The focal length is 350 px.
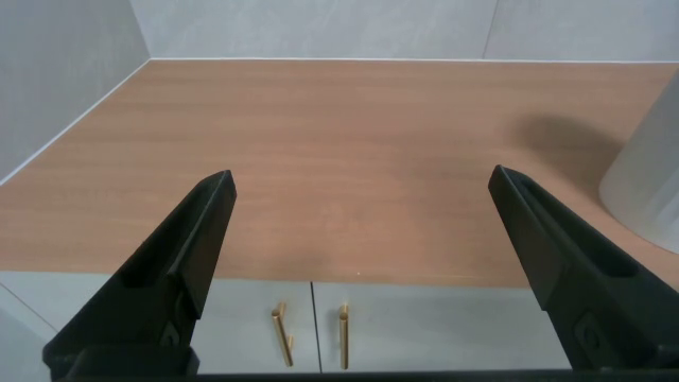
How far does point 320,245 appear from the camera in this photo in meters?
0.376

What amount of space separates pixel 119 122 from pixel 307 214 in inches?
15.72

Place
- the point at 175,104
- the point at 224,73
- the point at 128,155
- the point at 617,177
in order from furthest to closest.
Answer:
the point at 224,73, the point at 175,104, the point at 128,155, the point at 617,177

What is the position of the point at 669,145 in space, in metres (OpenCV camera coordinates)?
(0.339, -0.049, 0.349)

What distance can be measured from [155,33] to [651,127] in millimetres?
913

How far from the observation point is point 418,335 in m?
0.463

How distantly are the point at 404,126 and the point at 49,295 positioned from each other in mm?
535

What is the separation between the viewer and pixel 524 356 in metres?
0.504

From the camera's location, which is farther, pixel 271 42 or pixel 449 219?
pixel 271 42

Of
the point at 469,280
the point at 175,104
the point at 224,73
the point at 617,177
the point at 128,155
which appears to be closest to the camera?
the point at 469,280

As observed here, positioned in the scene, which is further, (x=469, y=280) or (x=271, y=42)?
(x=271, y=42)

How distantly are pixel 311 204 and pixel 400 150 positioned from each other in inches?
7.01

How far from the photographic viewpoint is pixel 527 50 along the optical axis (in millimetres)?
796

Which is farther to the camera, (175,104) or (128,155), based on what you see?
(175,104)

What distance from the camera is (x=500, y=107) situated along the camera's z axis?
0.645 metres

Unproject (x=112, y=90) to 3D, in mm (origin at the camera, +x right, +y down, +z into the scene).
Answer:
(-446, -204, 679)

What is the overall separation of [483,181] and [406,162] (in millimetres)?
106

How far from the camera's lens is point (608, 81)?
736 millimetres

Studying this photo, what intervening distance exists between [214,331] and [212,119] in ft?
1.117

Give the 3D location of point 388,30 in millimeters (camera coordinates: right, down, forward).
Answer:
(113, -365, 771)

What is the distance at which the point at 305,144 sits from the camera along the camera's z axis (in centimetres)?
53.4

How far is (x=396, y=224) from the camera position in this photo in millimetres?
403

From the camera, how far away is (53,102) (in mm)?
548
